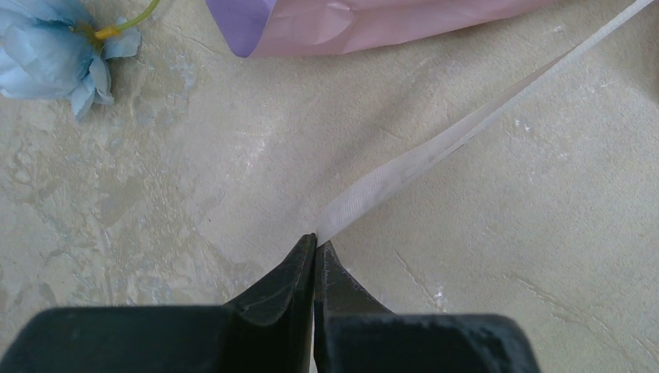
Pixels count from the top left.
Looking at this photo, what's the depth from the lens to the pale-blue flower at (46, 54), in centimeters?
13.9 centimeters
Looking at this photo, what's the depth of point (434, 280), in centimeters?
17.7 centimeters
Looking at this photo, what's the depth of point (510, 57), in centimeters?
15.1 centimeters
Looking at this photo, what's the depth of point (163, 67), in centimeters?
17.4 centimeters
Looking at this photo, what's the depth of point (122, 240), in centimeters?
19.9 centimeters
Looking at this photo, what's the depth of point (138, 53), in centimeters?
17.4 centimeters
